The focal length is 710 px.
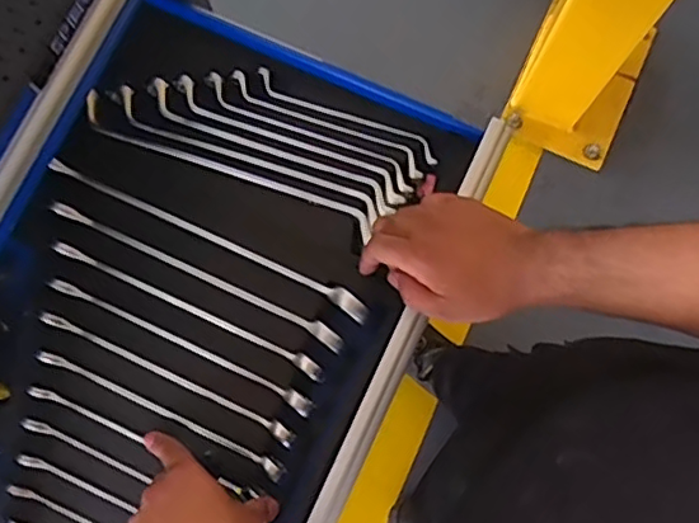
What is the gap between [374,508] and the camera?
1346mm

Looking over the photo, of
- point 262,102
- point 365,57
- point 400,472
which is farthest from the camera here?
point 365,57

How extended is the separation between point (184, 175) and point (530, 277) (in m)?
0.312

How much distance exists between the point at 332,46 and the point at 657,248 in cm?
143.8

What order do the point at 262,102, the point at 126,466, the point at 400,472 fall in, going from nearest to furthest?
the point at 126,466, the point at 262,102, the point at 400,472

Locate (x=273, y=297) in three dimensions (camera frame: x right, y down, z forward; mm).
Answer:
(-64, 31, 603)

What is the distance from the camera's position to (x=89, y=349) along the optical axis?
0.598 metres

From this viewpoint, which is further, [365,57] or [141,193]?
[365,57]

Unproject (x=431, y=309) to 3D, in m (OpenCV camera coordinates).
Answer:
(0.063, 0.037, 0.545)

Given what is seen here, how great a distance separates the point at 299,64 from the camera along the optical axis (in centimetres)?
64.1

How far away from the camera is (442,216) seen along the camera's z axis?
21.77 inches

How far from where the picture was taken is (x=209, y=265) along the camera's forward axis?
61.3 centimetres

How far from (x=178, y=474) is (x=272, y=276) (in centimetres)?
18.0

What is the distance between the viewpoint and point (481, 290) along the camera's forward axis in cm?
52.0

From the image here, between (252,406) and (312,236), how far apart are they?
0.502 feet

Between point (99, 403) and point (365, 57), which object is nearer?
point (99, 403)

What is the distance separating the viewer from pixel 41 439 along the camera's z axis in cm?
58.2

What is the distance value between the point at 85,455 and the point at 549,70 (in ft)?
3.605

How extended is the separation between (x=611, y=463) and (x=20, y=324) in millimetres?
493

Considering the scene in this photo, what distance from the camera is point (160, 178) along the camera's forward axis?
625mm

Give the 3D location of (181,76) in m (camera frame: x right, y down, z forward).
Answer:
(-0.153, -0.168, 0.647)

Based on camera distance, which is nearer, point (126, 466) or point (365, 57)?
point (126, 466)

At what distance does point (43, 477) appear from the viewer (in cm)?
57.9
